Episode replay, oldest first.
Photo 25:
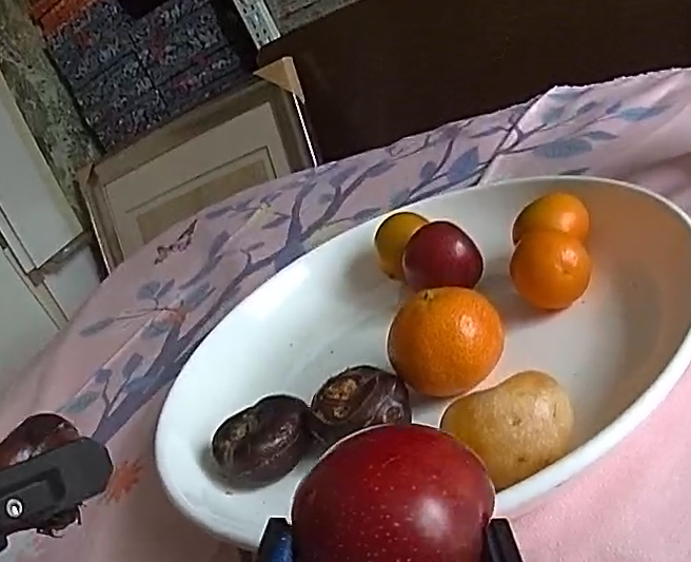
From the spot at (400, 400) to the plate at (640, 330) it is 10.1 centimetres.
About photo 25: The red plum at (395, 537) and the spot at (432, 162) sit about 45.8 centimetres from each other.
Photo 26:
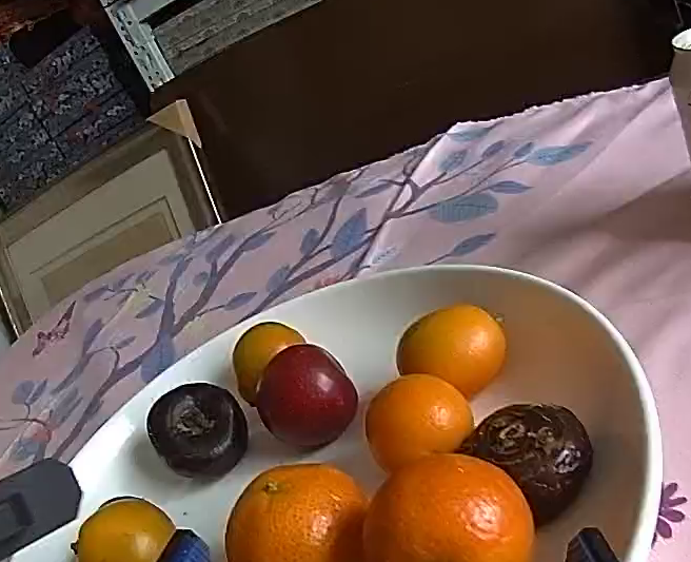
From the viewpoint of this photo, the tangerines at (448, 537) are 14.0 centimetres away.
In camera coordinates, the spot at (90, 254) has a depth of 129.9 centimetres.
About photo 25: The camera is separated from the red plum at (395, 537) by 10.6 centimetres.
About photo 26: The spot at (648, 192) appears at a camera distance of 32.0 centimetres.
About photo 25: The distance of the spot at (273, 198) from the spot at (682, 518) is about 52.9 centimetres.
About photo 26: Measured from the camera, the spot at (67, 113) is 133.8 centimetres away.
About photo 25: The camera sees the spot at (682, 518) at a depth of 16.9 centimetres.
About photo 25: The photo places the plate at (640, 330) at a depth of 24.0 centimetres.
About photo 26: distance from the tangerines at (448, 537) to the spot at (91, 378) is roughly 37.7 centimetres
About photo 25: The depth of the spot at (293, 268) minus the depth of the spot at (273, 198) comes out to -25.7 centimetres.
